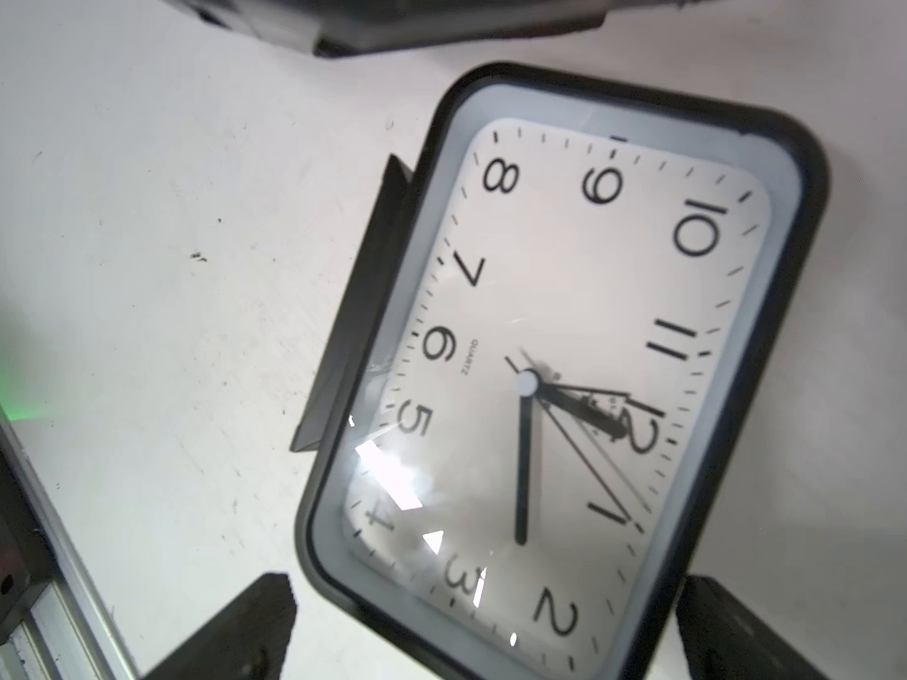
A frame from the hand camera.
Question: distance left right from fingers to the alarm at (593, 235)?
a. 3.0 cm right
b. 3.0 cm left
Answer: a

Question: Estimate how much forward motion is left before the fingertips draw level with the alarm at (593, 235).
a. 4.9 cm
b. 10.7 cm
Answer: a

